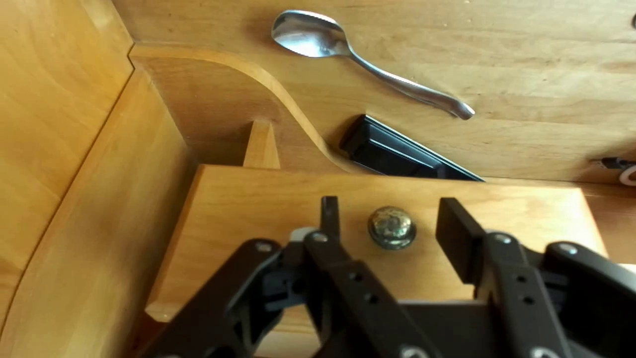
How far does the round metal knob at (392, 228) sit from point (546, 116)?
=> 279 millimetres.
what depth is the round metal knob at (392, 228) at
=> 163 millimetres.
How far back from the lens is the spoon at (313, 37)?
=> 282 millimetres.
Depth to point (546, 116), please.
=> 354 millimetres.
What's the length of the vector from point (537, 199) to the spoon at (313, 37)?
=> 193 millimetres.
